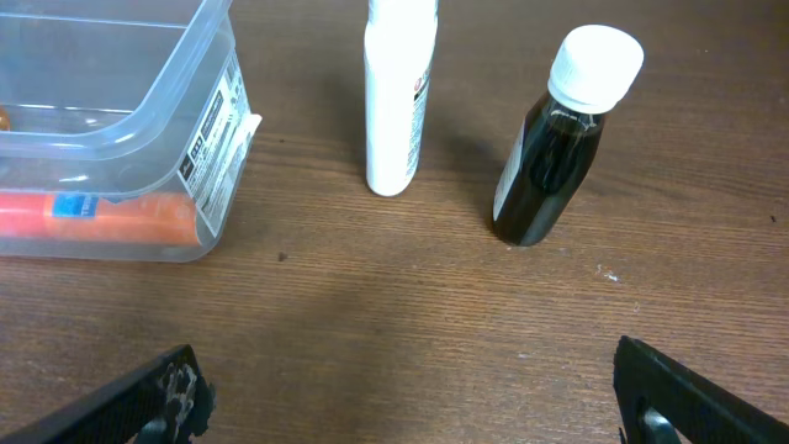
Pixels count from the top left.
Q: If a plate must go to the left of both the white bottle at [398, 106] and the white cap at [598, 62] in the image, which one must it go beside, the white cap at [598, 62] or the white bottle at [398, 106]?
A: The white bottle
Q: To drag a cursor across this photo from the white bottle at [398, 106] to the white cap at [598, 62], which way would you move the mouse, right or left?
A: Right
